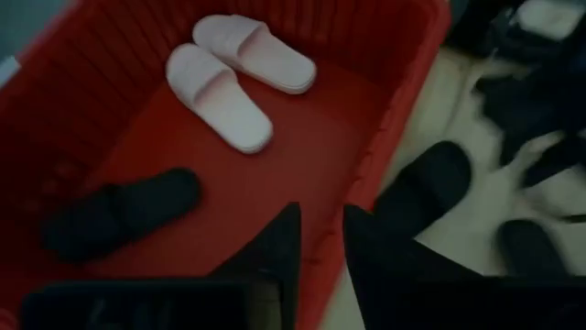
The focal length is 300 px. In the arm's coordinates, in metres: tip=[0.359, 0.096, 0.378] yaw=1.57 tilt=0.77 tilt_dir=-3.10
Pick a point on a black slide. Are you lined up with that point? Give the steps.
Black slide: at (119, 215)
Spot straight below the gripper: (314, 270)
Gap right in the image ≈ -0.297 m
Gap up in the image ≈ 0.094 m
Image right, in the arm's axes = (cos(yaw), sin(yaw)) = (cos(1.57), sin(1.57)) = (0.001, 1.000)
Image up, in the arm's axes = (-sin(yaw), cos(yaw)) = (-1.000, 0.001)
Move = gap right × image right + gap up × image up = -0.297 × (0.001, 1.000) + 0.094 × (-1.000, 0.001) = (-0.094, -0.297) m
Target = tip + move = (0.359, 0.096) + (-0.094, -0.297) = (0.265, -0.201) m
Distance to move = √((-0.094)² + (-0.297)²) = 0.312 m
Lined up (within 0.02 m)? 0.312 ≥ 0.02, so no
